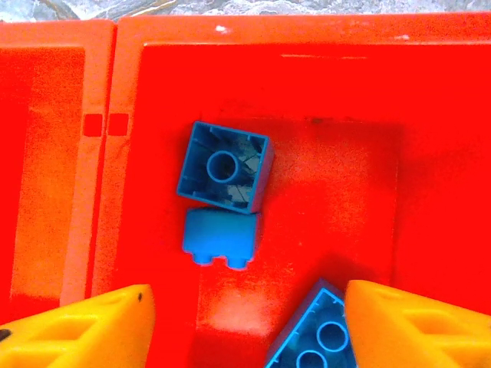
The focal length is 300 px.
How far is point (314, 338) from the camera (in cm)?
13.4
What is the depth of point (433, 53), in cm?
8.2
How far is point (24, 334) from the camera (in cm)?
6.3
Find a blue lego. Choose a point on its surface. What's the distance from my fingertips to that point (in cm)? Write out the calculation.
Where the fingertips would meet: at (249, 297), depth ~ 9.3 cm
Blue lego: at (227, 161), depth ~ 13.0 cm
Ahead = object depth - fingertip depth = 13.0 - 9.3 = 3.7 cm
Right of the fingertips ~ -0.9 cm
Down from the fingertips ~ -4.5 cm
Straight-line distance = sqrt(ahead**2 + right**2 + down**2) = sqrt(3.7**2 + (-0.9)**2 + (-4.5)**2) = 5.9 cm
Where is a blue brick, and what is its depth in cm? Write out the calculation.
Position in the image: (215, 231)
Opposite edges: (185, 233), (255, 242)
Apparent size = sqrt((255 - 185)**2 + (242 - 233)**2) = 71 px
Real size ~ 3.1 cm
Distance = focal length * real size / apparent size = 300 * 3.1 / 71 = 13.1 cm
